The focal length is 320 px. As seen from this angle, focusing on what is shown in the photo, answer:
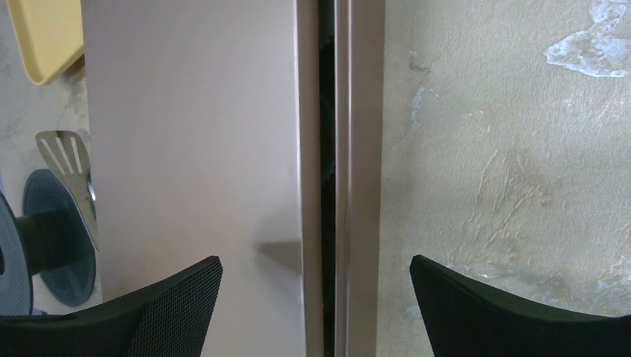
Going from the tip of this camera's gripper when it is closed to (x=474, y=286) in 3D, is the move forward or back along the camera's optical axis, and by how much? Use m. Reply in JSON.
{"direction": "back", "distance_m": 0.049}

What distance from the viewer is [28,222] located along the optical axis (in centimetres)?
42.1

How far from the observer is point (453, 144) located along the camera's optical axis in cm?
18.2

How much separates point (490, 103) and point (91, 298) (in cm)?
51.7

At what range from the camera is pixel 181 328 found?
10.1cm

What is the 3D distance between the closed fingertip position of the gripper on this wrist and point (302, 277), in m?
0.010

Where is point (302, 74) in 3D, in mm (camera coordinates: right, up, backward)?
(-7, 43, -128)

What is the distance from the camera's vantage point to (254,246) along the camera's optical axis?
0.497 ft

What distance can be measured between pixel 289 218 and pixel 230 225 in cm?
3.7

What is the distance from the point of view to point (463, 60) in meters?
0.173

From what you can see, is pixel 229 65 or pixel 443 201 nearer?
pixel 229 65

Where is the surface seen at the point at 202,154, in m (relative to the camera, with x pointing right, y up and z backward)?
(-0.058, 0.014, -0.159)

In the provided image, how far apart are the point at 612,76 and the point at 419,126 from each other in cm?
8.8

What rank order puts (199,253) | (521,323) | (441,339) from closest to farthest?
(521,323), (441,339), (199,253)

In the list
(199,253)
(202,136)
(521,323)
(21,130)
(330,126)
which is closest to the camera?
(521,323)

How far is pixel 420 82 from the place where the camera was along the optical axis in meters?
0.185

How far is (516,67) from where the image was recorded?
0.161m

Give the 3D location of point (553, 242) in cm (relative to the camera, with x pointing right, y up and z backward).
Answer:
(12.0, -3.1, -16.5)

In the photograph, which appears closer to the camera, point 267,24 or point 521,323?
point 521,323

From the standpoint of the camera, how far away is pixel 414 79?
0.186 m

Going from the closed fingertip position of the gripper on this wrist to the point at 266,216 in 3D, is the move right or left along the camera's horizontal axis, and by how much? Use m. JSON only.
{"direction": "left", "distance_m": 0.022}

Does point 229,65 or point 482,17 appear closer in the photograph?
point 229,65

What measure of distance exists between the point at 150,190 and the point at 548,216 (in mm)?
227

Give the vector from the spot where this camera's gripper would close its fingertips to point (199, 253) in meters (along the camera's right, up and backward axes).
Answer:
(-0.064, -0.003, -0.031)

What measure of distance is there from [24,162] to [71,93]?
0.617ft

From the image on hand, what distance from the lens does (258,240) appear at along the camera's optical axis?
150mm

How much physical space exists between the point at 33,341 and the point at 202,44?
0.132 metres
